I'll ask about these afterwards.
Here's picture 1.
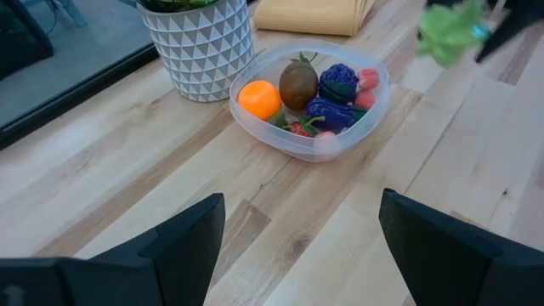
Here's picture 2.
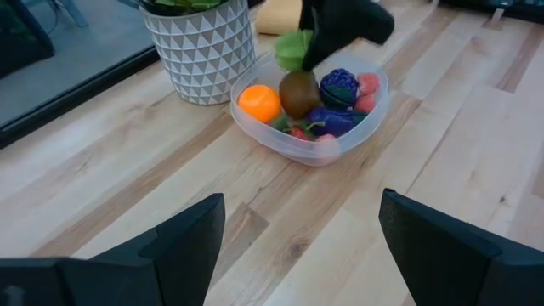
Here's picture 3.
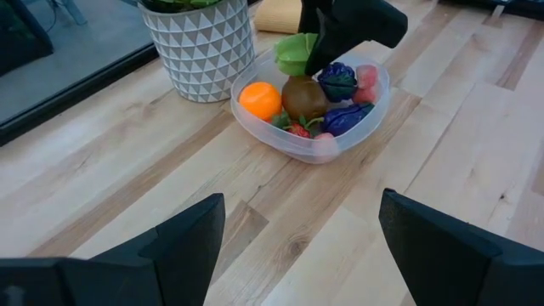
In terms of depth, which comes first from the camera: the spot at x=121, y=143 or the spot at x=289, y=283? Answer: spot at x=289, y=283
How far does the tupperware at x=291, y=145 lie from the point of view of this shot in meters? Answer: 0.281
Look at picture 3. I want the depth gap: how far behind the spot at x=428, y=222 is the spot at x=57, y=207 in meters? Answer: 0.229
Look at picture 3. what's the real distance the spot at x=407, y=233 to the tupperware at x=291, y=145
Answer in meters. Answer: 0.200
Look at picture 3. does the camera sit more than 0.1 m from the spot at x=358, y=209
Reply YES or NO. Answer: YES.
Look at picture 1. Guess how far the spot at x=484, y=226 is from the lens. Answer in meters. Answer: 0.253
